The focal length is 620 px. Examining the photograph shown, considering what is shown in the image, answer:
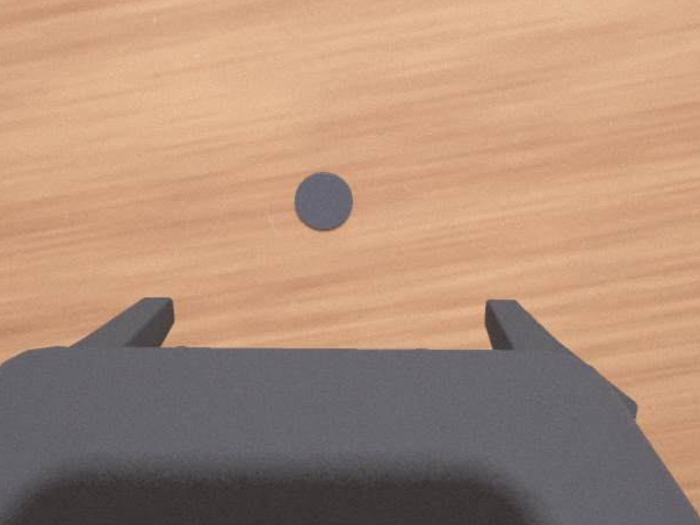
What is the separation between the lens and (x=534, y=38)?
238mm

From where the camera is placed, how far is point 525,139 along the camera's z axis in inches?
9.89

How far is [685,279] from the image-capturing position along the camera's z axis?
0.900 feet

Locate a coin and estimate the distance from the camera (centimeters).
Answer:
[323,200], 25.6 centimeters

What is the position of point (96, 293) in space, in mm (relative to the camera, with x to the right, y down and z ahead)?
(-110, 13, 271)

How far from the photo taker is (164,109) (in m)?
0.244

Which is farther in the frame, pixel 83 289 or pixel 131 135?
pixel 83 289

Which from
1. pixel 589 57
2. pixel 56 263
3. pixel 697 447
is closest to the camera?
pixel 589 57

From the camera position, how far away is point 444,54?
239 millimetres

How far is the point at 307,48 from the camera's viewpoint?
0.779ft

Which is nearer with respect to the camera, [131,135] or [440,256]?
[131,135]

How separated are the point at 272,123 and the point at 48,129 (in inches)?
3.49

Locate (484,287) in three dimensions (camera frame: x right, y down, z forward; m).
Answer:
(0.060, 0.011, 0.274)

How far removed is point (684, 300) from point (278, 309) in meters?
0.183

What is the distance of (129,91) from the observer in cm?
24.2

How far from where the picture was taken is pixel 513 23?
23.6 cm

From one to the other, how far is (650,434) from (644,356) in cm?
4.5
